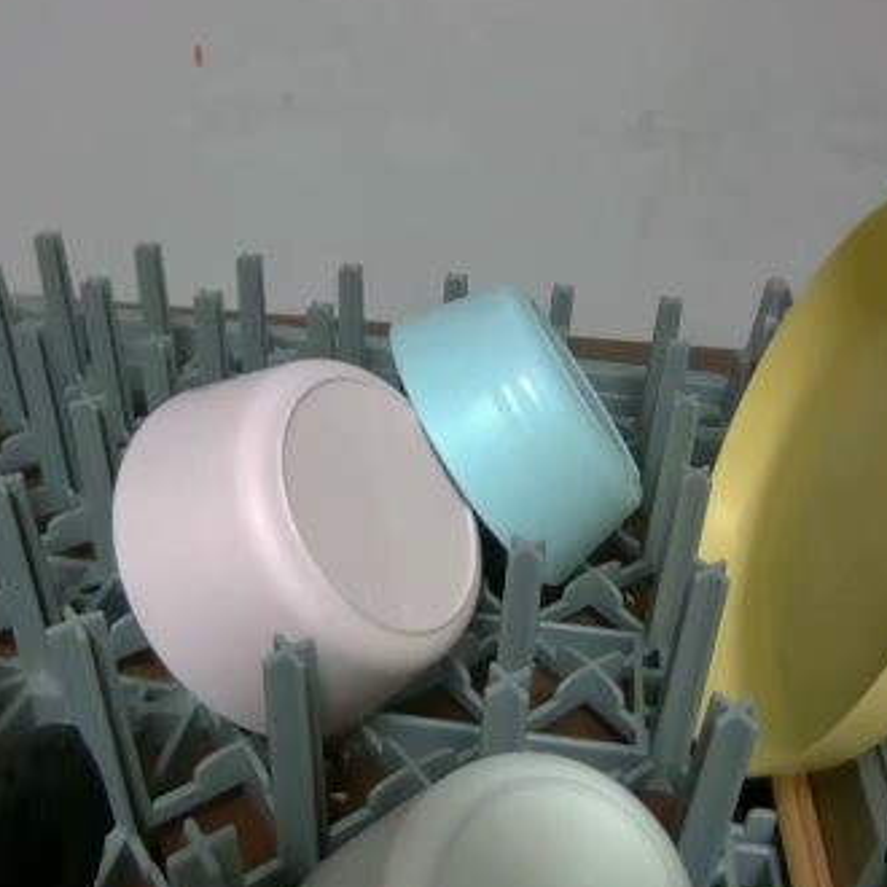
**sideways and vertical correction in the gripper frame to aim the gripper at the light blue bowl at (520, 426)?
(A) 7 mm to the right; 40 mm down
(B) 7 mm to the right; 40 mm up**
A

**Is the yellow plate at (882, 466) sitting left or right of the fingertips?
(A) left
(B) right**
B

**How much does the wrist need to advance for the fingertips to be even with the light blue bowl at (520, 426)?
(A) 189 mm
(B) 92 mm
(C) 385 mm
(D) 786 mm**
A

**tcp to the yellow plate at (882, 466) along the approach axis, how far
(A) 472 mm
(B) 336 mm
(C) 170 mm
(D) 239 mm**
C

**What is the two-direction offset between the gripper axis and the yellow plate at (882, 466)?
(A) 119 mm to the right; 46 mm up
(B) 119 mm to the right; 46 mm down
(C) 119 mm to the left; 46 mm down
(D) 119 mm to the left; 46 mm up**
B

